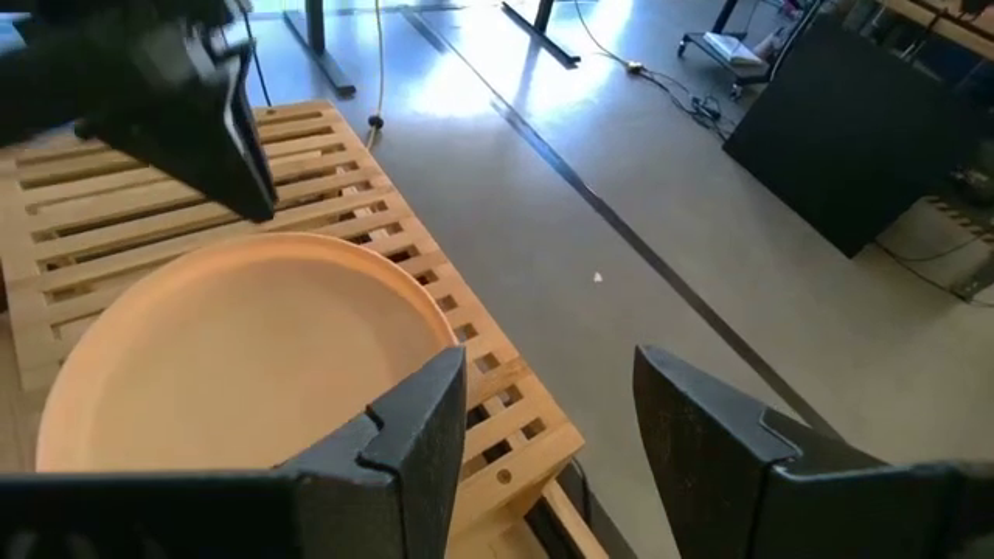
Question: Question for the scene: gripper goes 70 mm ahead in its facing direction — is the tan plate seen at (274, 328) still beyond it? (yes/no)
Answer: yes

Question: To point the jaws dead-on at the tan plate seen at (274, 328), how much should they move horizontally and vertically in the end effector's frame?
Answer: left 0.14 m and down 0.07 m

